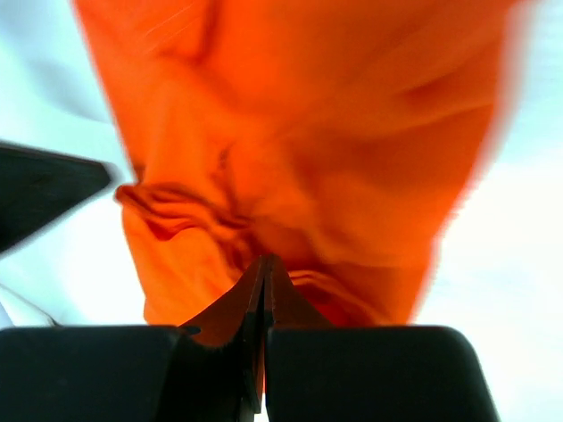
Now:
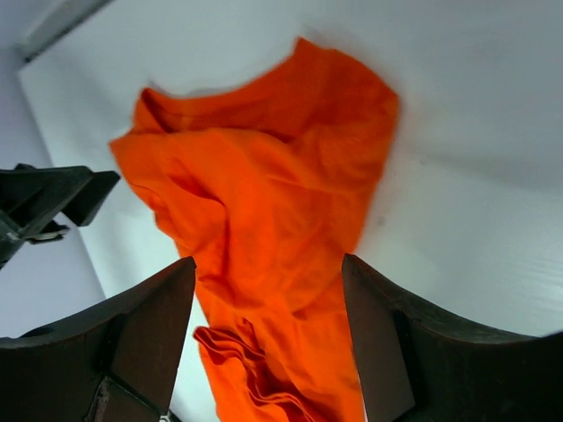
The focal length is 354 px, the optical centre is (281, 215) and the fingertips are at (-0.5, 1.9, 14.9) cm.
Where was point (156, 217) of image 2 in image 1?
out of view
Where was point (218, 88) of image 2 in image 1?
out of view
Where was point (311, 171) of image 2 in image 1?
out of view
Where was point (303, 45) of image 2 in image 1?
out of view
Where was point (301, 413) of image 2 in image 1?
[327, 299]
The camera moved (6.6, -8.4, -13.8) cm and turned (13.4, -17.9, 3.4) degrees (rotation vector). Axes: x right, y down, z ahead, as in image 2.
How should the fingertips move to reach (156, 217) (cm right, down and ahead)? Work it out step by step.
Match in image 1: out of view, so can't triangulate
Estimated depth ≈ 36.4 cm
Right of the camera = (x - centre x) × depth / focal length = (156 - 281) × 36.4 / 354 = -12.9 cm
Down from the camera = (y - centre y) × depth / focal length = (217 - 215) × 36.4 / 354 = 0.2 cm
Offset = (right, down, depth) - fingertips = (-12.9, 0.2, 36.4) - (-0.5, 1.9, 14.9) = (-12.4, -1.7, 21.5) cm
Between the fingers? no
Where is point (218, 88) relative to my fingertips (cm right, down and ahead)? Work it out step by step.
Match in image 1: out of view, so can't triangulate
Estimated depth ≈ 26.6 cm
Right of the camera = (x - centre x) × depth / focal length = (218 - 281) × 26.6 / 354 = -4.7 cm
Down from the camera = (y - centre y) × depth / focal length = (88 - 215) × 26.6 / 354 = -9.5 cm
Offset = (right, down, depth) - fingertips = (-4.7, -9.5, 26.6) - (-0.5, 1.9, 14.9) = (-4.2, -11.4, 11.7) cm
Between the fingers? no
